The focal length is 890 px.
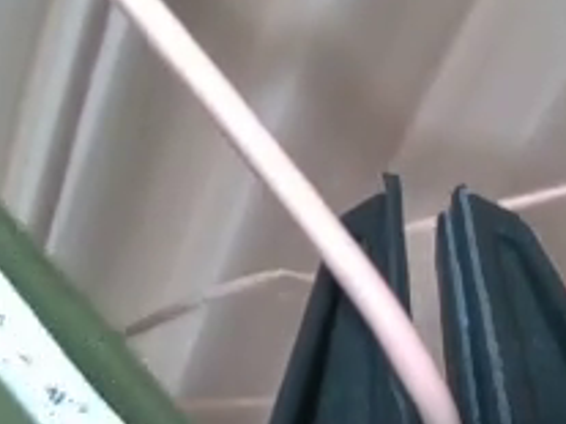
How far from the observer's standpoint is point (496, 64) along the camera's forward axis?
0.580 metres

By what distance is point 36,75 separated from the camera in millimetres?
748

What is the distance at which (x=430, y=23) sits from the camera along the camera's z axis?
58.9cm

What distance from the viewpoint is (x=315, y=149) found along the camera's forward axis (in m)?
0.673

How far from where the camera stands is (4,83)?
0.764 meters

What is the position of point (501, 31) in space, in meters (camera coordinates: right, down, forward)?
(0.143, -0.117, 0.570)

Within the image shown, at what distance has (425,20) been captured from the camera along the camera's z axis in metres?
0.591

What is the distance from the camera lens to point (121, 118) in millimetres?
737

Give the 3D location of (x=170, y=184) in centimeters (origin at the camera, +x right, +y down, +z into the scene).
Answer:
(-9.1, -2.2, 74.8)

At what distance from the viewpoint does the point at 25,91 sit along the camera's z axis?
75.9 cm

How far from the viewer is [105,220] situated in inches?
31.37

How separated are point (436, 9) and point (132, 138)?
0.284 m

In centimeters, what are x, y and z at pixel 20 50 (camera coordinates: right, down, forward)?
(-20.9, -13.0, 74.2)
